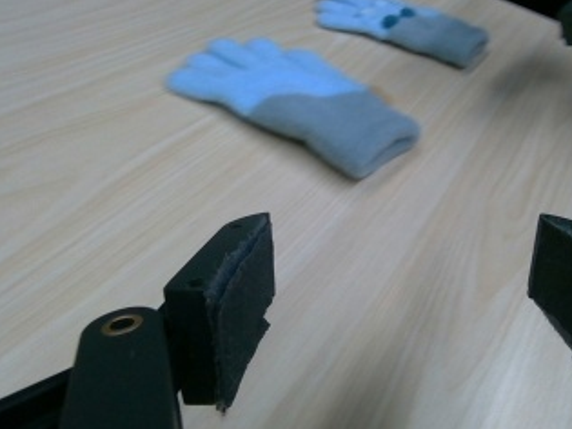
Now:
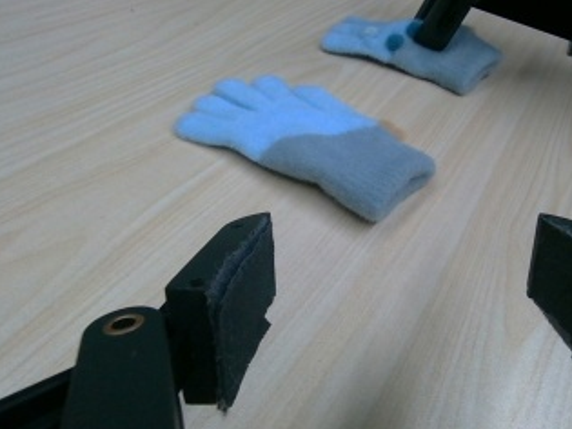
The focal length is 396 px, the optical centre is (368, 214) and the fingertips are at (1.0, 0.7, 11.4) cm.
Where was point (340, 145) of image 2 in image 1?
[329, 106]
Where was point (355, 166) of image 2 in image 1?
[342, 125]
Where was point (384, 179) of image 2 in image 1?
[369, 137]
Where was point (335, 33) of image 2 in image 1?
[331, 13]
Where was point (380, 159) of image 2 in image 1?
[367, 120]
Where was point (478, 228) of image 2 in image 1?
[458, 191]
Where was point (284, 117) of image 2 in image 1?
[275, 77]
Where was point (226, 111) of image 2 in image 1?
[217, 69]
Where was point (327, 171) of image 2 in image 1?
[314, 128]
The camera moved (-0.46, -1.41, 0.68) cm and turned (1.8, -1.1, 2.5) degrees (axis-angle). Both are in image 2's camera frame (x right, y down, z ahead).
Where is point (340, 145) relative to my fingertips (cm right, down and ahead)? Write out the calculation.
Match in image 1: (329, 106)
Lens distortion: small
Corrected for the turn = (329, 106) rotated by (-1.8, 1.1, -2.5) degrees = (333, 121)
Disparity in y = 121 - 145 = -24 px
Pixels from centre = 121 - 214 = -93 px
Depth = (focal length × move down - pixels from centre × move ahead) / disparity = (396 × (-1.41) - (-93) × 0.68) / (-24) = (-558.36 - (-63.24)) / (-24) = -495.12 / (-24) = 20.6 cm
Right of the camera = (x - centre x) × depth / focal length = (340 - 368) × 20.6 / 396 = -1.5 cm
Down from the camera = (y - centre y) × depth / focal length = (145 - 214) × 20.6 / 396 = -3.6 cm
Offset = (right, down, depth) - fingertips = (-1.5, -3.6, 20.6) - (1.0, 0.7, 11.4) = (-2.5, -4.3, 9.2) cm
Would closing now pinch that exact spot? no
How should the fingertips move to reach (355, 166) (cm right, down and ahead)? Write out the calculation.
Match in image 1: (342, 125)
Lens distortion: small
Corrected for the turn = (342, 125) rotated by (-1.8, 1.1, -2.5) degrees = (346, 139)
Disparity in y = 139 - 166 = -27 px
Pixels from centre = 139 - 214 = -75 px
Depth = (focal length × move down - pixels from centre × move ahead) / disparity = (396 × (-1.41) - (-75) × 0.68) / (-27) = (-558.36 - (-51)) / (-27) = -507.36 / (-27) = 18.8 cm
Right of the camera = (x - centre x) × depth / focal length = (355 - 368) × 18.8 / 396 = -0.6 cm
Down from the camera = (y - centre y) × depth / focal length = (166 - 214) × 18.8 / 396 = -2.3 cm
Offset = (right, down, depth) - fingertips = (-0.6, -2.3, 18.8) - (1.0, 0.7, 11.4) = (-1.6, -3.0, 7.4) cm
Would closing now pinch that exact spot? no
